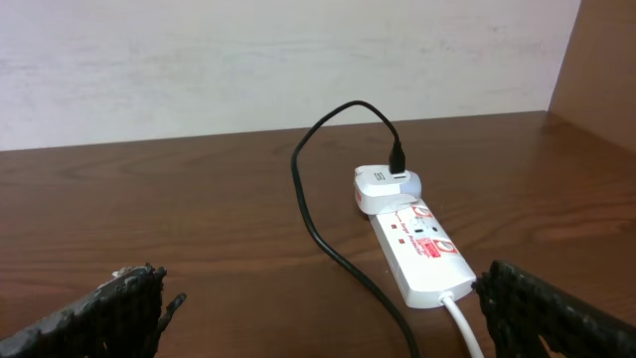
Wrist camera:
line length the white adapter seen at (x=387, y=187) to the pale wall seen at (x=279, y=60) ... 0.333m
the white adapter seen at (x=387, y=187) observed depth ... 0.344m
Euclidean distance pixel (x=85, y=185) to pixel (x=353, y=138) ... 0.430m
pixel (x=171, y=311)–pixel (x=175, y=256) distance ... 0.081m
closest between the pale wall seen at (x=279, y=60) and pixel (x=85, y=185) ... pixel (x=85, y=185)
